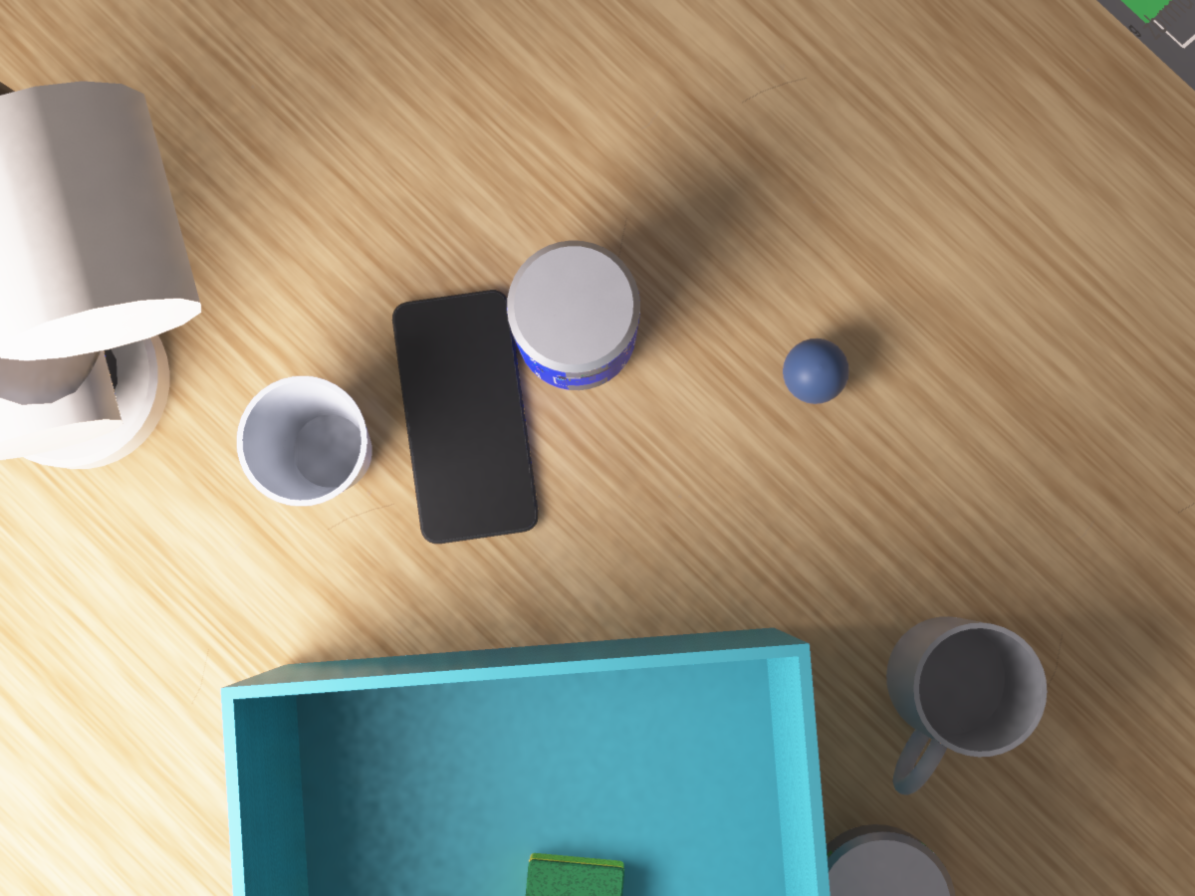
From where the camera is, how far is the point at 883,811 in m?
0.992

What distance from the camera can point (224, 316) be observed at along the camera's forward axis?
101.2cm

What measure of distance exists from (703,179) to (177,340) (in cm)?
34.1

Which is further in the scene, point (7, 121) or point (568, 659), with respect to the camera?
point (568, 659)

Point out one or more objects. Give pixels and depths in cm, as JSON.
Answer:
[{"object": "mug", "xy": [962, 693], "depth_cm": 99.2}, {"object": "ball", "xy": [816, 370], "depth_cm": 96.9}]

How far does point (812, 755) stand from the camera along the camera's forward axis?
2.710 ft

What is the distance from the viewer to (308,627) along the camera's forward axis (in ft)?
3.280

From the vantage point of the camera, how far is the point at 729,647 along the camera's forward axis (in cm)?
84.5

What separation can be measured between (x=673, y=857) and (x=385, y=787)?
17.9cm

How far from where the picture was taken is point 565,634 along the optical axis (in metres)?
0.999

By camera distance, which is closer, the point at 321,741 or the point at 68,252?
the point at 68,252

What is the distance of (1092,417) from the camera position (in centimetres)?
100.7

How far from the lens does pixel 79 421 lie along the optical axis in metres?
0.880

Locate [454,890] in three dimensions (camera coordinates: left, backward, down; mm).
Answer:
(86, -987, 268)

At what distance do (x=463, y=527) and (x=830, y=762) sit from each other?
265 millimetres

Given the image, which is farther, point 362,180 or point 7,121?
point 362,180

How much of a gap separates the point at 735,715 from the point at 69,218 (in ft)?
1.729

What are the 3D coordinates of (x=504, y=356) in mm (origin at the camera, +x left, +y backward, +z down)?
(57, -1001, -56)
